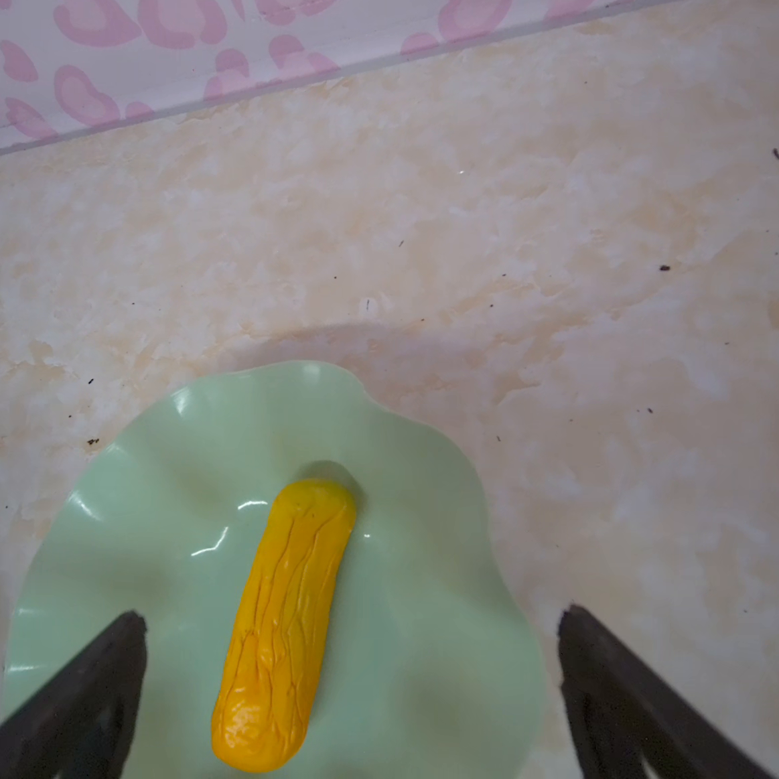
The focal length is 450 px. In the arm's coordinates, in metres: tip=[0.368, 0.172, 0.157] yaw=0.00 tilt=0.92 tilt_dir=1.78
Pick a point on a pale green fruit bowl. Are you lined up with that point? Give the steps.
Pale green fruit bowl: at (430, 696)
Going straight down, the gripper lands at: (415, 613)
Error right in the image ~ 0.005 m
Error up in the image ~ -0.028 m
Image right, in the arm's axes = (cos(yaw), sin(yaw)) = (cos(0.00), sin(0.00)) = (1.000, 0.000)
Image up, in the arm's axes = (-sin(yaw), cos(yaw)) = (0.000, 1.000)
Move = error right * image right + error up * image up = 0.005 * (1.000, 0.000) + (-0.028) * (0.000, 1.000) = (0.005, -0.028) m
New position = tip + move = (0.368, 0.172) + (0.005, -0.028) = (0.373, 0.144) m
Length of the move = sqrt(0.005**2 + (-0.028)**2) = 0.028 m
Lined up (within 0.02 m)? 0.028 >= 0.02, so no
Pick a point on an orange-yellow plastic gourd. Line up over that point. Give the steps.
Orange-yellow plastic gourd: at (282, 615)
Going straight down, the gripper lands at: (415, 613)
Error right in the image ~ -0.055 m
Error up in the image ~ 0.000 m
Image right, in the arm's axes = (cos(yaw), sin(yaw)) = (cos(0.00), sin(0.00)) = (1.000, 0.000)
Image up, in the arm's axes = (-sin(yaw), cos(yaw)) = (0.000, 1.000)
Move = error right * image right + error up * image up = -0.055 * (1.000, 0.000) + 0.000 * (0.000, 1.000) = (-0.055, 0.000) m
New position = tip + move = (0.368, 0.172) + (-0.055, 0.000) = (0.313, 0.172) m
Length of the move = sqrt((-0.055)**2 + 0.000**2) = 0.055 m
Lined up to begin with (within 0.02 m)? 0.055 >= 0.02, so no
